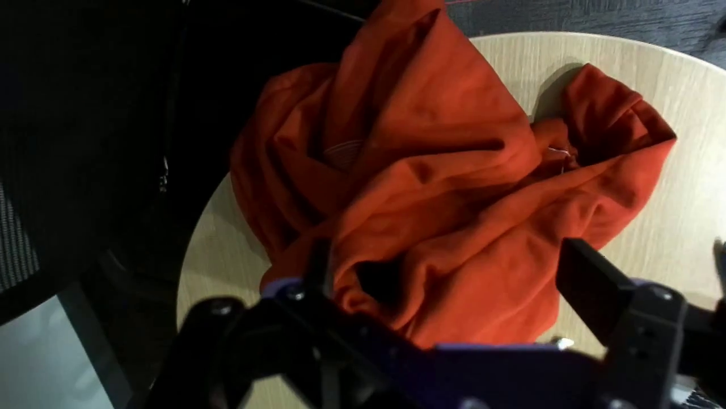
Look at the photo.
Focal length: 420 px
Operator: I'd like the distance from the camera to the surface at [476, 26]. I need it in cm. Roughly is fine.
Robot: roughly 112 cm
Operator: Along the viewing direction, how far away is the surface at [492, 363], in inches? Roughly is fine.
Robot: roughly 4 in
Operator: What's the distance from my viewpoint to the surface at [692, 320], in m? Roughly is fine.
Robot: roughly 0.11 m
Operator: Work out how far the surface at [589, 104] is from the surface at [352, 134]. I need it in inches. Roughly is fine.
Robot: roughly 9 in
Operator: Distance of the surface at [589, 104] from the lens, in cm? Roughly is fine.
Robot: roughly 41 cm
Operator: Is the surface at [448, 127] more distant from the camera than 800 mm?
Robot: nope
